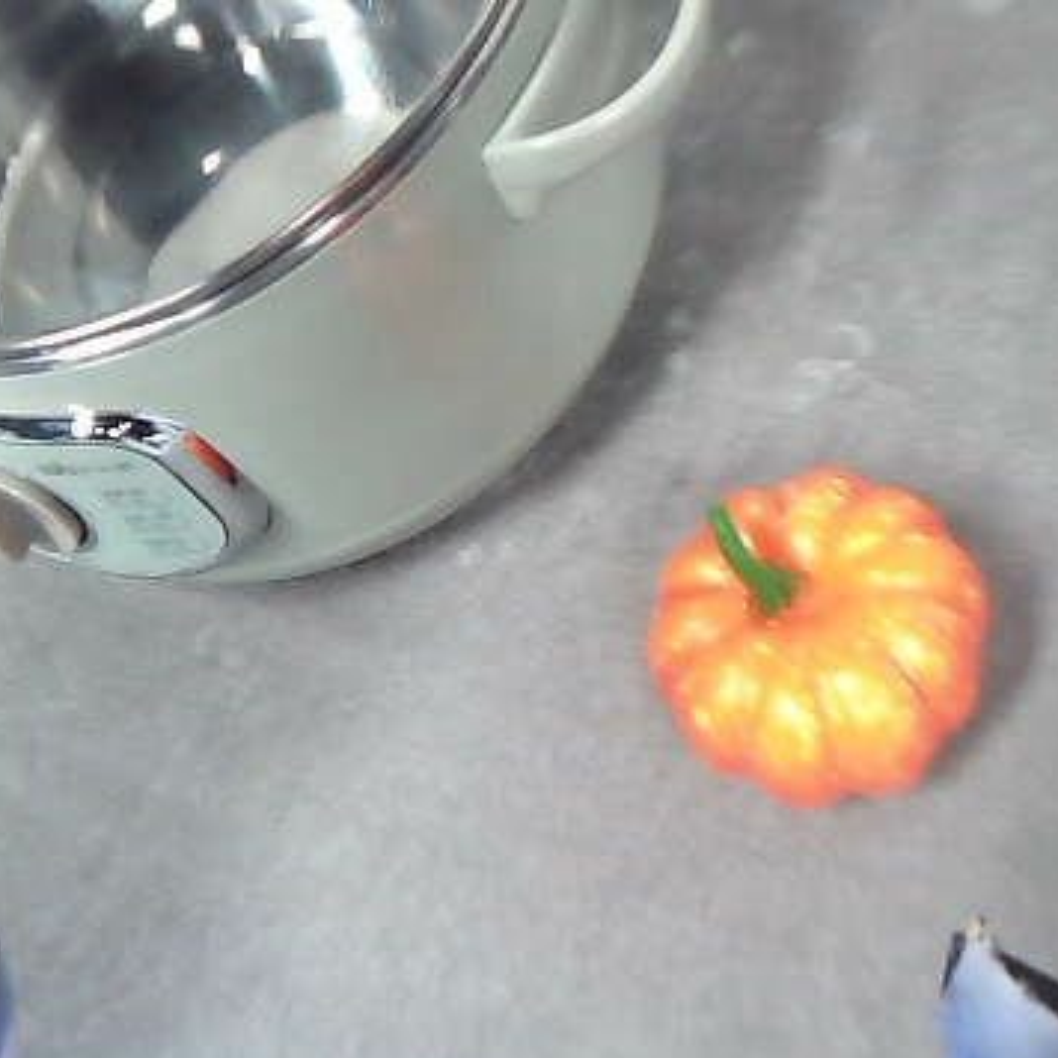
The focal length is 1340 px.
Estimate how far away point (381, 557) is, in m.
0.420
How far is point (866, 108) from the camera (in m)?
0.422
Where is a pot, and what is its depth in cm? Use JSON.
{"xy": [209, 289], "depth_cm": 28.9}
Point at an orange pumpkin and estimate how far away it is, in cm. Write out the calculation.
Location: (818, 637)
Edges: (662, 584), (975, 688)
Size in pixels = √((975 − 662)² + (688 − 584)²) = 330 px
Real size ≈ 7.8 cm
Depth = focal length × real size ÷ size in pixels = 1340 × 7.8 ÷ 330 = 31.7 cm
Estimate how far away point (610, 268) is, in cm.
36.6
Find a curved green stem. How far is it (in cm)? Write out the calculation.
Location: (771, 586)
Edges: (714, 534), (789, 602)
Size in pixels = √((789 − 714)² + (602 − 534)²) = 101 px
Real size ≈ 2.4 cm
Depth = focal length × real size ÷ size in pixels = 1340 × 2.4 ÷ 101 = 31.8 cm
